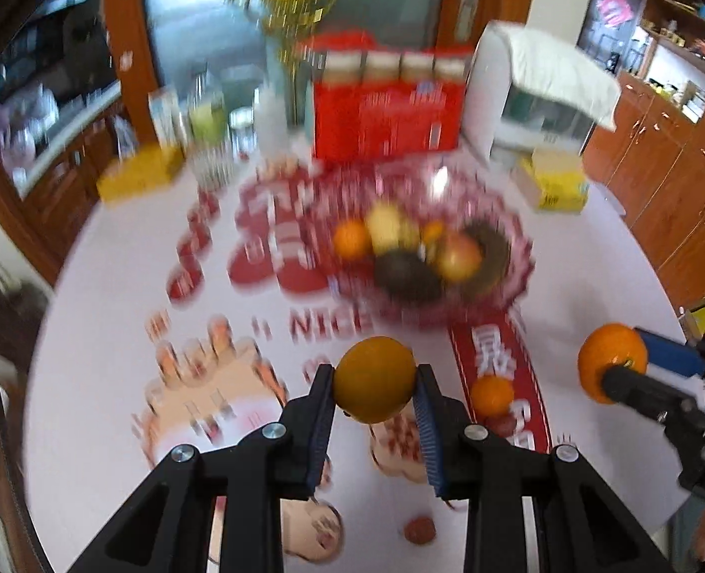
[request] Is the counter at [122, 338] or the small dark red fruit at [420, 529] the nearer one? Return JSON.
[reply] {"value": "small dark red fruit"}
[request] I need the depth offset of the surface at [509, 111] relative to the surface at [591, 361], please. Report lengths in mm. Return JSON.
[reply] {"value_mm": 305}
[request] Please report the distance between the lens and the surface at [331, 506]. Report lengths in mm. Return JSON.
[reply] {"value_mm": 229}
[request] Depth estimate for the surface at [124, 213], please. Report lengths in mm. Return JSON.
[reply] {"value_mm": 454}
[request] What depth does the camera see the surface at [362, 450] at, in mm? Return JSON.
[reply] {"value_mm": 262}
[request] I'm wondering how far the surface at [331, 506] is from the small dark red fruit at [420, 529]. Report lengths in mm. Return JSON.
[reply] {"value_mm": 85}
